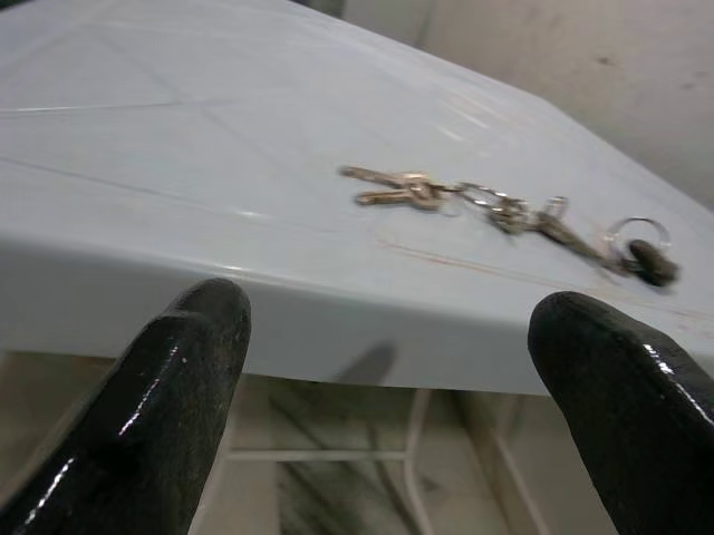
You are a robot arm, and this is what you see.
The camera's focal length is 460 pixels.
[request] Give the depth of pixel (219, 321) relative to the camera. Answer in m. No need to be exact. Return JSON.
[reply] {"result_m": 0.08}
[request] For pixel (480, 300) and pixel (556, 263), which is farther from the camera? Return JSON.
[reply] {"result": "pixel (556, 263)"}
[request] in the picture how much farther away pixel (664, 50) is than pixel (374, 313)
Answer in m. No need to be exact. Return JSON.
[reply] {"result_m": 0.70}
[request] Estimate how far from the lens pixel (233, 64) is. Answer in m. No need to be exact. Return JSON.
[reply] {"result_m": 0.34}
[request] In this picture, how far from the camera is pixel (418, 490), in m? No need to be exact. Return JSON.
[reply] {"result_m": 0.93}
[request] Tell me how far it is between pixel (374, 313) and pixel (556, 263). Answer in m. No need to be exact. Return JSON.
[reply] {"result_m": 0.13}
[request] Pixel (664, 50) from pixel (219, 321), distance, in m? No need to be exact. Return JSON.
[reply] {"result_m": 1.08}
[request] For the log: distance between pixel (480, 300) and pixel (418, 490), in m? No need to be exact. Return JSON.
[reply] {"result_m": 0.86}
